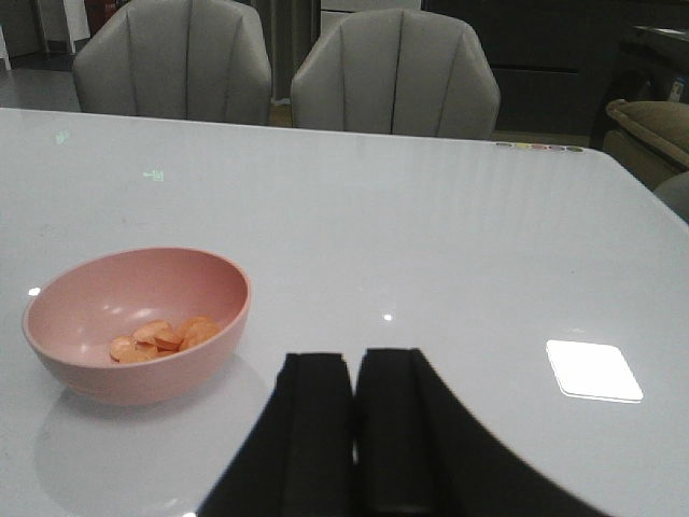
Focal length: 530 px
Input: how far away is the spot at x=172, y=372 from the spot at x=222, y=61
1: 4.58 m
2: 2.32 m
3: 1.17 m
4: 0.59 m
Output: 3
Input: Straight-line distance, the spot at x=319, y=150 to the spot at x=81, y=173?
1: 0.33 m
2: 0.16 m
Output: 1
Input: Is the spot at x=293, y=429 nearer to the camera than the spot at x=67, y=222, or the other way round?
1: the spot at x=67, y=222
2: the spot at x=293, y=429
Output: 2
Input: Can you estimate how far the spot at x=613, y=477 is from the spot at x=293, y=429?
1: 0.79 m
2: 0.29 m
3: 0.47 m
4: 1.30 m
Output: 2
Input: At what distance from the camera does the spot at x=81, y=173 appear?
1: 1.11 m
2: 0.68 m
3: 1.82 m
Output: 2
Input: Check if the spot at x=222, y=61 is closer to camera than the spot at x=319, y=150.
1: Yes
2: No
Output: 2
